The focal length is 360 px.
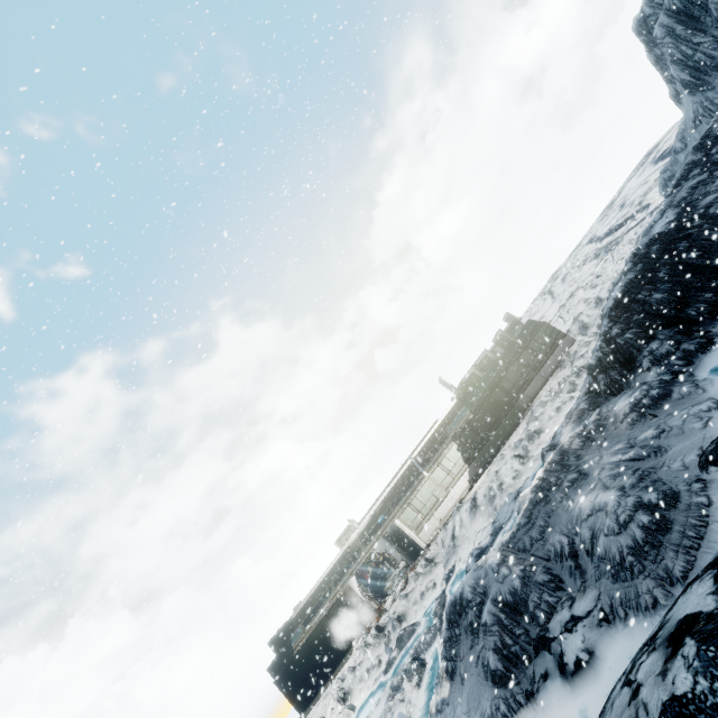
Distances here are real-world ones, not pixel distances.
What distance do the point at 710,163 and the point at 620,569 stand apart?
19.3 meters

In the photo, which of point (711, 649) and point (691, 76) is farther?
point (691, 76)

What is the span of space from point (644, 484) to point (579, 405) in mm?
6955

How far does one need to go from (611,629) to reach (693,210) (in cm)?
1673

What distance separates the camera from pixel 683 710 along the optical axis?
3.68m

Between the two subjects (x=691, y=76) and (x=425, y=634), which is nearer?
(x=425, y=634)

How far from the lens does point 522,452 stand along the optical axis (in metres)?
21.0

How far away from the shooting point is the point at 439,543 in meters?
23.9

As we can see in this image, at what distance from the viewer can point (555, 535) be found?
380 inches

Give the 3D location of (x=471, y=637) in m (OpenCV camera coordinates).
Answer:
(3.20, 7.91, 10.18)

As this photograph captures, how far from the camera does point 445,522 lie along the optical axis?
25.2 m

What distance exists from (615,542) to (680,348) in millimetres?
7624

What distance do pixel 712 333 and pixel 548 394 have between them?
1206 cm

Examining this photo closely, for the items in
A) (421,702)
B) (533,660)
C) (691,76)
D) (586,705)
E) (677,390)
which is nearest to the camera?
(586,705)

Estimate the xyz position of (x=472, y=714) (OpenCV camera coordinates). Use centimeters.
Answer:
(279, 871, 880)

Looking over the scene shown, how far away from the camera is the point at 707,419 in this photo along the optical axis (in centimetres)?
852

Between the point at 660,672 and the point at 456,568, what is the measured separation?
1715 cm

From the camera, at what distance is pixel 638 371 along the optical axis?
42.1 feet

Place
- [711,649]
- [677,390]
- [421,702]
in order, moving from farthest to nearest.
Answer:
1. [421,702]
2. [677,390]
3. [711,649]

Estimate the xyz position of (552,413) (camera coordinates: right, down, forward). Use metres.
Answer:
(11.40, 3.20, 21.14)

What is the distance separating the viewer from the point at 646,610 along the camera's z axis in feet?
21.3

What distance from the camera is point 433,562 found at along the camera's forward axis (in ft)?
72.1

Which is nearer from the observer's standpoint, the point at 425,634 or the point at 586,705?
the point at 586,705
